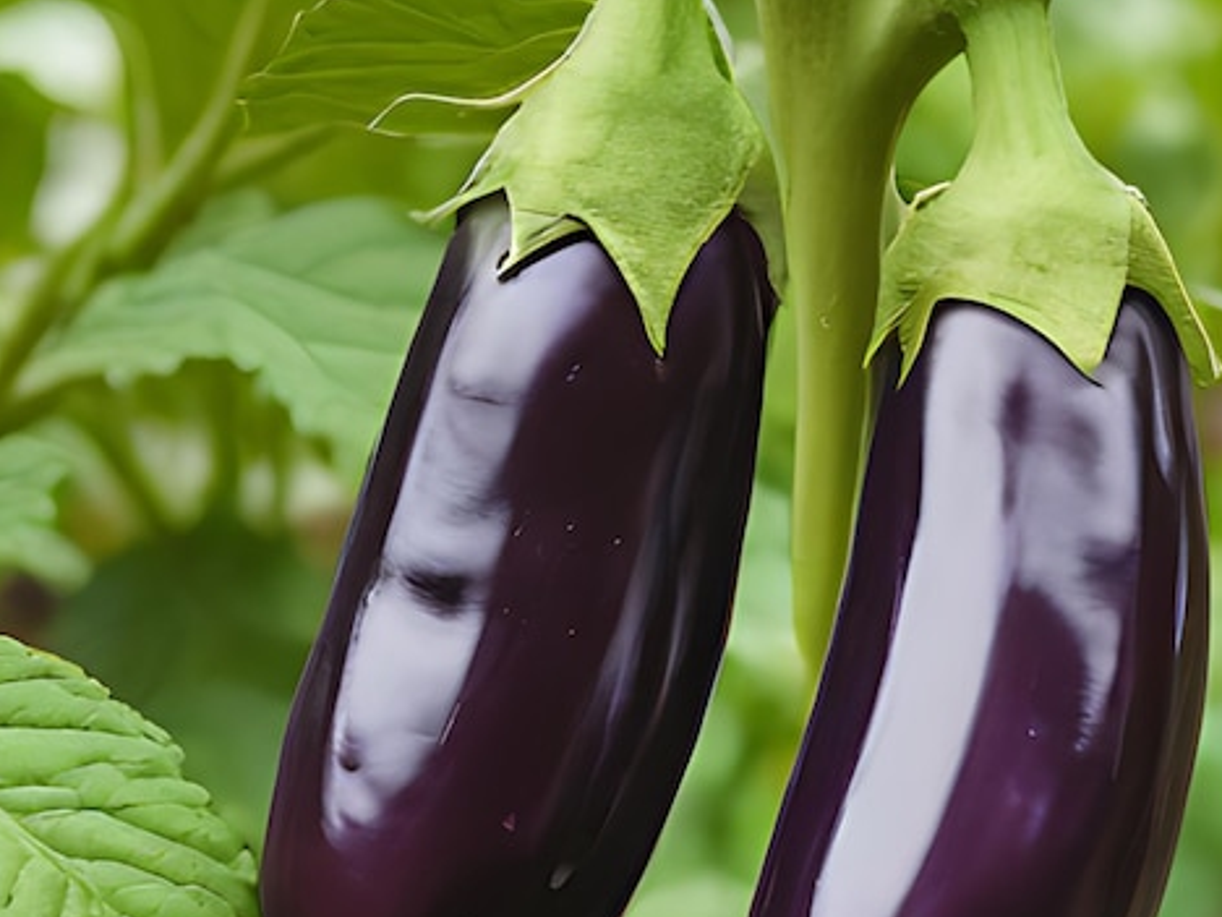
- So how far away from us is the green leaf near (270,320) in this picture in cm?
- Somewhere near 71.6 cm.
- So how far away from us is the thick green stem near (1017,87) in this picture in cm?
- Somewhere near 53.2 cm.
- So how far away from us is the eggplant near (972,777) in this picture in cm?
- Somewhere near 50.1 cm.
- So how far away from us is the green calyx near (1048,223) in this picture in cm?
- Somewhere near 52.4 cm.
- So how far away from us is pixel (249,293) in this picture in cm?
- Somewhere near 72.7 cm.
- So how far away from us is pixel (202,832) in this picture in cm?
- Somewhere near 56.8 cm.
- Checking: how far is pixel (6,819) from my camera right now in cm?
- I'd estimate 55.8 cm.
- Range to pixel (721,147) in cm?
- Maybe 54.0 cm.
